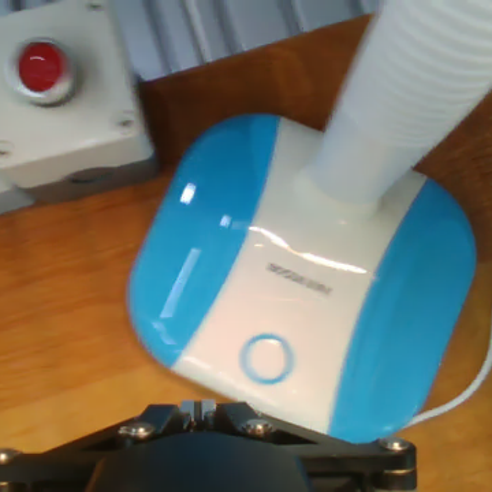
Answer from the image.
Planning a pinch grasp: is the tiny round touch button seen at 267,356 narrower than the 7 centimetres finger gap? Return a boolean. Answer: True
